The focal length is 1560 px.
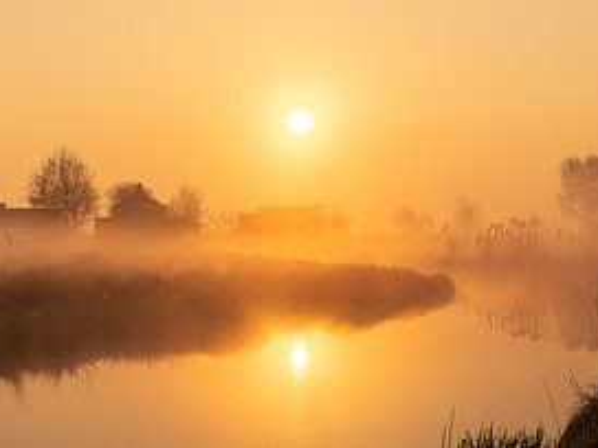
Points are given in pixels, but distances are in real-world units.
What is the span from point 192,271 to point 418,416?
22967mm

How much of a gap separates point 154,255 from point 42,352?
22.8 metres

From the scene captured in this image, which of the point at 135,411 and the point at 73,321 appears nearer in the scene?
the point at 135,411

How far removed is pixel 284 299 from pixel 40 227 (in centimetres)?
3591

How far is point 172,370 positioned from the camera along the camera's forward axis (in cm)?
2711

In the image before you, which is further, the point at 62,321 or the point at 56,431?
the point at 62,321

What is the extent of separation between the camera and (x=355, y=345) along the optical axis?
32.0 metres

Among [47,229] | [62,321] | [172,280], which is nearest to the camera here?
[62,321]

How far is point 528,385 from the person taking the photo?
76.4ft

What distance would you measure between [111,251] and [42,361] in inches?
1081

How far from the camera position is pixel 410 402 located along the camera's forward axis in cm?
2181

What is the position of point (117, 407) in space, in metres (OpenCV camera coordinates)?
(-2.52, 2.58, 22.36)

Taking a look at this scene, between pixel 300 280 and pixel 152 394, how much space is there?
22.3 metres

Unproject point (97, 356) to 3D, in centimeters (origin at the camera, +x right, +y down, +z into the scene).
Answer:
(-364, 243, 2912)

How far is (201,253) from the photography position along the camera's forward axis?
57499mm

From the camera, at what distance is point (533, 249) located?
2294 inches

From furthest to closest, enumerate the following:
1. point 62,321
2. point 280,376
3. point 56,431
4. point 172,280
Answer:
point 172,280, point 62,321, point 280,376, point 56,431

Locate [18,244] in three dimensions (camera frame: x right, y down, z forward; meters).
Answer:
(-8.20, 0.62, 47.27)

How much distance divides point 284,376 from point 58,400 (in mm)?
4289

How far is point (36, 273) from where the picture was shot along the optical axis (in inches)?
1359

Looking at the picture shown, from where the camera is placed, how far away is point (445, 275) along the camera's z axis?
57.7 metres

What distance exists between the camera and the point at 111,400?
75.8ft
